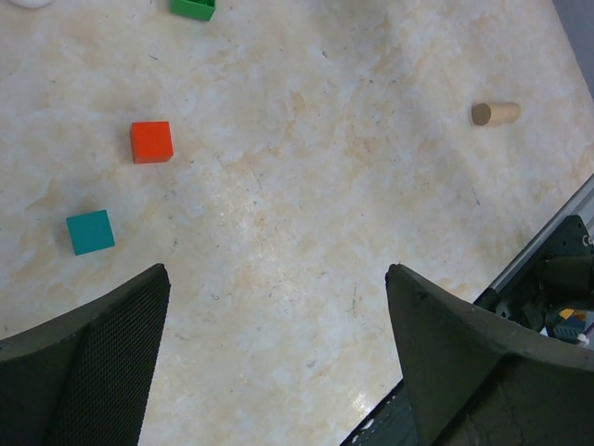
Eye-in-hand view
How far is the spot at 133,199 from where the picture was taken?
approx. 291 millimeters
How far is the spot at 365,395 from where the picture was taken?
approx. 374 millimeters
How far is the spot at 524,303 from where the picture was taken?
approx. 466 millimeters
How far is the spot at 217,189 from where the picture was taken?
approx. 320 millimeters
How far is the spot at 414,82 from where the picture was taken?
approx. 424 millimeters
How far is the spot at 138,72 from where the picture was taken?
approx. 297 millimeters
